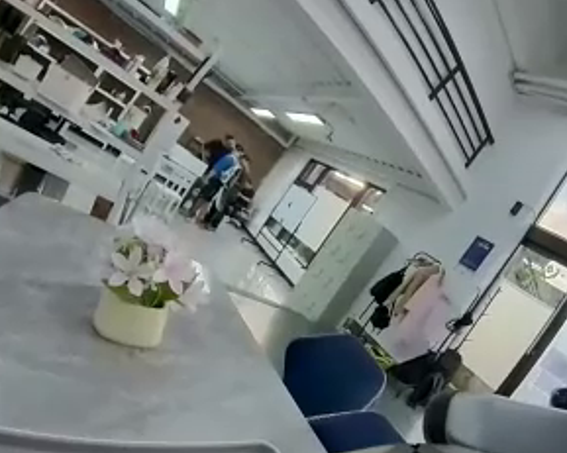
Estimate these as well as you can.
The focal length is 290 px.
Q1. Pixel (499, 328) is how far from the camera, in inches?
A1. around 108.8 in

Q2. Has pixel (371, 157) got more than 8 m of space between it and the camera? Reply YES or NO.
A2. NO

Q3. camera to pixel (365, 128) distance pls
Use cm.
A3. around 440.6 cm

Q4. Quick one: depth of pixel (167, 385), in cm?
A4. around 47.0 cm

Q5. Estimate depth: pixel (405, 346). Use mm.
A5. around 3140 mm

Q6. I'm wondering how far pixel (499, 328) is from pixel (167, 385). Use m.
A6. around 3.686 m

